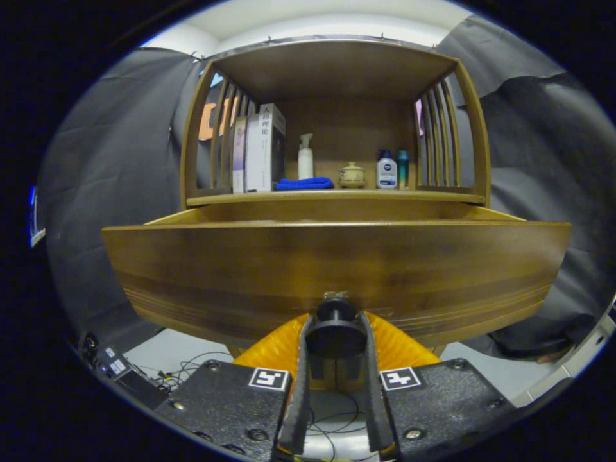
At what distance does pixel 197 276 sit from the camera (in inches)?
5.52

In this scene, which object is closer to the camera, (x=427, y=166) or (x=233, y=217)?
(x=233, y=217)

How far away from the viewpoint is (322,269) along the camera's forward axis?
4.96 inches

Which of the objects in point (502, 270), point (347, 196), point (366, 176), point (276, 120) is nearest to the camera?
point (502, 270)

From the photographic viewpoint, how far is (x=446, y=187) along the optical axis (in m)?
0.393

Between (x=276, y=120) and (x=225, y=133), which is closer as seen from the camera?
(x=225, y=133)

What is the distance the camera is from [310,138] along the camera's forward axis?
59.9 cm

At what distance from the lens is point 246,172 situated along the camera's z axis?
1.651 feet

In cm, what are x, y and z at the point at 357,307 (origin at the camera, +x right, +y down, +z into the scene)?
(3.3, 6.0, 13.0)

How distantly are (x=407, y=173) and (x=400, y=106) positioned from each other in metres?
0.301

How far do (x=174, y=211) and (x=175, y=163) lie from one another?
34.8 centimetres

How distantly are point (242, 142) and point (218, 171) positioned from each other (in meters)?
0.105

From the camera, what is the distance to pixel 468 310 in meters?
0.123

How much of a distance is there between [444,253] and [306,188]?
16.35 inches

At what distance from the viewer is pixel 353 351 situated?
0.299ft

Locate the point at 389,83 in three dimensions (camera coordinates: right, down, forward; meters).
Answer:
(0.209, -0.497, 0.407)

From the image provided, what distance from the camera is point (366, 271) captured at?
0.404 feet

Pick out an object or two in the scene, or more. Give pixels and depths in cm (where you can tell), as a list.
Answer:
- white pump bottle (305, 158): 59.2 cm
- dark box (117, 369)
- wooden drawer (334, 269): 12.5 cm
- small lidded pot (351, 174): 54.3 cm
- countertop (334, 196): 29.3 cm
- folded blue cloth (304, 183): 50.3 cm
